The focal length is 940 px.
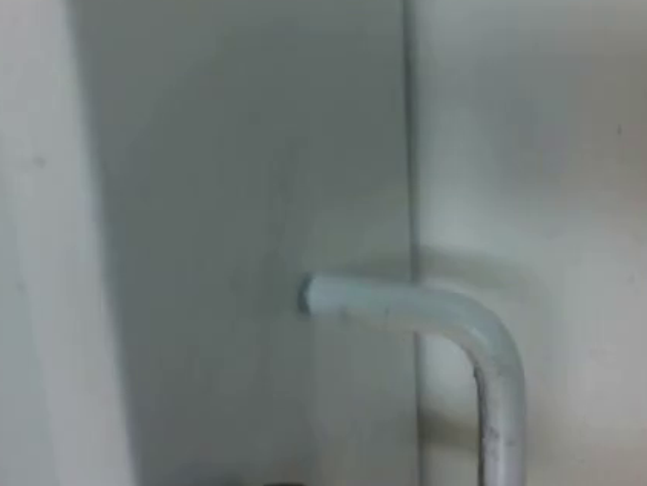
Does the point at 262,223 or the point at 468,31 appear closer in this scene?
the point at 262,223

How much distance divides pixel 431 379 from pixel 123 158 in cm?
8.9

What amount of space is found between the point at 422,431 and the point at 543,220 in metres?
0.046

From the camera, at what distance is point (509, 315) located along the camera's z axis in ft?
0.512

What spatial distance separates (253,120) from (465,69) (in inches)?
1.99

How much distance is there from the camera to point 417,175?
16.0 centimetres

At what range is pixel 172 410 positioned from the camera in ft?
0.329

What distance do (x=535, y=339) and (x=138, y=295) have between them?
0.266 feet

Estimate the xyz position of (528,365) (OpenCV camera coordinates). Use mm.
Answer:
(34, 21, 156)

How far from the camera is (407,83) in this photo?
156mm

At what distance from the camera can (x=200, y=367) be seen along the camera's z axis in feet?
0.342

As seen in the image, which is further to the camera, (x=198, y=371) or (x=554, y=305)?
(x=554, y=305)

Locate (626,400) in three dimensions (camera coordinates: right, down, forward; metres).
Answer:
(0.048, 0.025, 0.148)

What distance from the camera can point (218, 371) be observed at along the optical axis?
10.8 centimetres

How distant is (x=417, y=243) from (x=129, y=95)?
7.9 centimetres

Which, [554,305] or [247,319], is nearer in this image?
[247,319]

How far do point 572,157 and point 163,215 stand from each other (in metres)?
0.072

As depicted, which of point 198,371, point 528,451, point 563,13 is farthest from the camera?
point 528,451

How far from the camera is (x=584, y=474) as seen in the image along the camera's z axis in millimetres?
155

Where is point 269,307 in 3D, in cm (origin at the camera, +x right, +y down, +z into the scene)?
(-0.7, 0.8, 11.7)

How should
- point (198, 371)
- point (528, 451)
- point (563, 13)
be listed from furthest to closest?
1. point (528, 451)
2. point (563, 13)
3. point (198, 371)

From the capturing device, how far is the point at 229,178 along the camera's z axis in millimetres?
108

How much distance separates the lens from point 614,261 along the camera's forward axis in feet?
0.472
